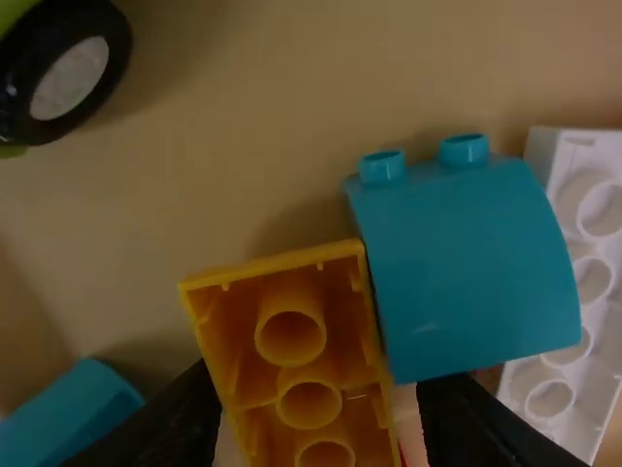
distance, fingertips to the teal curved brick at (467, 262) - 2.0 in.
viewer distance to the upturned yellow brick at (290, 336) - 2.9 in.
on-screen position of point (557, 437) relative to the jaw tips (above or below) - Below.
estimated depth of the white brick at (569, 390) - 3.6 in.
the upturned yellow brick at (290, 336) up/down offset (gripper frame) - 0.9 in up.
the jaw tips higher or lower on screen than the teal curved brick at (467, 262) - Lower.
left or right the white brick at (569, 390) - Right.
